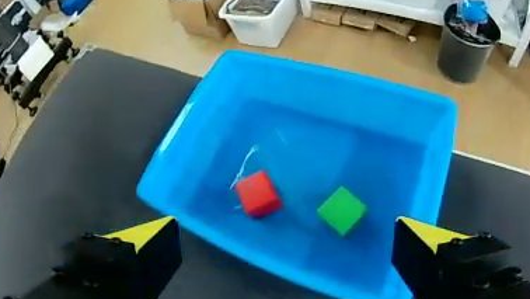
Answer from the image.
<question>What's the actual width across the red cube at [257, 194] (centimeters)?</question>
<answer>3.1 cm.</answer>
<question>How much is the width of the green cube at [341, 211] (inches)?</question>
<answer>1.2 in.</answer>
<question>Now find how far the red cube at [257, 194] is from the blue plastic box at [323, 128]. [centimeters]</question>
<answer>9.8 cm.</answer>
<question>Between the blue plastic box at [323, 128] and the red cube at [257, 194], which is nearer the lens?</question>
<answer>The red cube.</answer>
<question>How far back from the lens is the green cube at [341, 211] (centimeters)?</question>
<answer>23.0 cm.</answer>
